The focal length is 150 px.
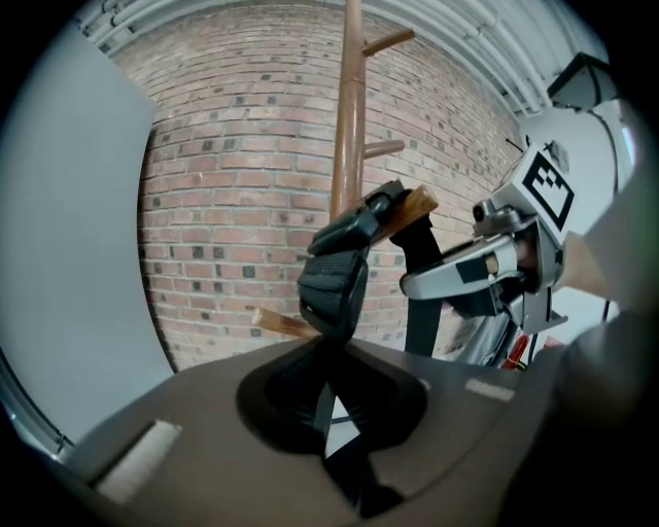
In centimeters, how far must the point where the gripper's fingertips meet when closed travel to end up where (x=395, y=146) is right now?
23.3

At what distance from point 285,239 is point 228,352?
0.523m

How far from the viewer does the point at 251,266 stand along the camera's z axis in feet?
1.533

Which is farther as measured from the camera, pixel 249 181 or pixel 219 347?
pixel 219 347

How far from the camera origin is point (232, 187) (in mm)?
403

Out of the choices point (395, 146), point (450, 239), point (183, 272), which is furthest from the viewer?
point (450, 239)

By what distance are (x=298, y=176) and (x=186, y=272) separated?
493 mm

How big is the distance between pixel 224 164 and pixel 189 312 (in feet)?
1.758

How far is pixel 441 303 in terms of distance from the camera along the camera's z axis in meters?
0.124

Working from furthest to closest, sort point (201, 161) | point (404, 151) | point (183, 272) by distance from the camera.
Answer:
point (404, 151) > point (183, 272) > point (201, 161)

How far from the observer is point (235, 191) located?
16.05 inches

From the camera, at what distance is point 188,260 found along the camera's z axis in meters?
0.417

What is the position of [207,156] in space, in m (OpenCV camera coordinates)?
(-0.384, -0.336, 0.360)

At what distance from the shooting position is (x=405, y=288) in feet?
0.428

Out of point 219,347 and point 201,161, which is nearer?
point 201,161

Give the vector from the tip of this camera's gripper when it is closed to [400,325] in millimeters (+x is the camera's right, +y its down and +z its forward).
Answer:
(327, 243, 547)

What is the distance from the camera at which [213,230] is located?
41.8cm

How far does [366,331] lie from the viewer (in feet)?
2.037

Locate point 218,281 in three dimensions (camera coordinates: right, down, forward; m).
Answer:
(-0.367, 0.064, 0.454)

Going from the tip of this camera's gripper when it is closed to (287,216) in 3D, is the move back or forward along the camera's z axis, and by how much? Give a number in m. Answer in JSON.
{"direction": "forward", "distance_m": 0.347}

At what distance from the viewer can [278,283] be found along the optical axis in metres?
0.497

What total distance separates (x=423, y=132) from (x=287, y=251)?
2.401ft

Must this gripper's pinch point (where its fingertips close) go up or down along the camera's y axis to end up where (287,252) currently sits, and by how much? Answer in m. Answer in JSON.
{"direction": "up", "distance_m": 0.085}

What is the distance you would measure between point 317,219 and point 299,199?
0.086m

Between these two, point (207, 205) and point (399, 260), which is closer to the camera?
point (207, 205)

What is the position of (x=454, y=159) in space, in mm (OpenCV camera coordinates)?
(589, -485, 522)

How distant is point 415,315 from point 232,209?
1.706 feet
